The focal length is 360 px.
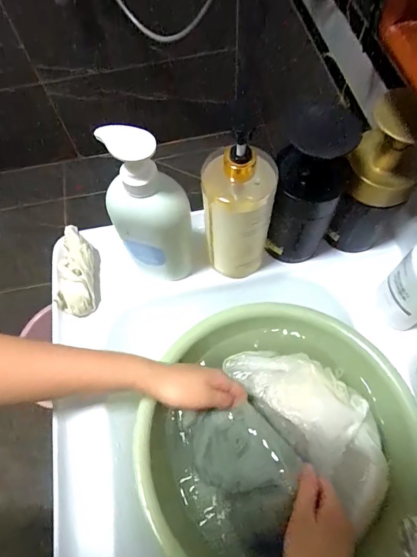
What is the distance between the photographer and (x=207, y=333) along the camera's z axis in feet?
1.546

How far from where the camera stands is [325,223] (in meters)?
0.461

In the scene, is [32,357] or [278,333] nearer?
[32,357]

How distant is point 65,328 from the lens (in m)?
0.469

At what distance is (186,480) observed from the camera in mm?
440

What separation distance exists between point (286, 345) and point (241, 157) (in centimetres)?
26.5

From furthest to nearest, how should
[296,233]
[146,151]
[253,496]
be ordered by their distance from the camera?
[296,233] → [253,496] → [146,151]

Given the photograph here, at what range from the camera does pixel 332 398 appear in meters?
0.447

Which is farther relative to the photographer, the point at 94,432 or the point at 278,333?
the point at 278,333

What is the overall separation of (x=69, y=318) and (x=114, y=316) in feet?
0.186

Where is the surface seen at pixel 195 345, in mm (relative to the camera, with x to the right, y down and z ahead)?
(-18, 90, 490)

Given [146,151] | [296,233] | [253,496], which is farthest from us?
[296,233]

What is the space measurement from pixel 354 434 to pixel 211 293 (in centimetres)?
24.5

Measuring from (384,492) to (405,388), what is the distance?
0.377ft

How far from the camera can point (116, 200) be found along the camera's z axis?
37.4 cm

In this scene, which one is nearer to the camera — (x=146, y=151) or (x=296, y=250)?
(x=146, y=151)

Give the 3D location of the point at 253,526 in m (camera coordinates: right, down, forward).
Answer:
(0.047, 0.260, 0.383)

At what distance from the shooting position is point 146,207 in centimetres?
37.0

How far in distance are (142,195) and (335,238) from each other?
263 mm

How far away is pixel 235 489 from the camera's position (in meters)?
0.412

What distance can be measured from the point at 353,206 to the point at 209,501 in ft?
1.287

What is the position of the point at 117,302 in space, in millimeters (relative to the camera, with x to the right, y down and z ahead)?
(-122, 32, 487)

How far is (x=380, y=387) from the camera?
1.444ft
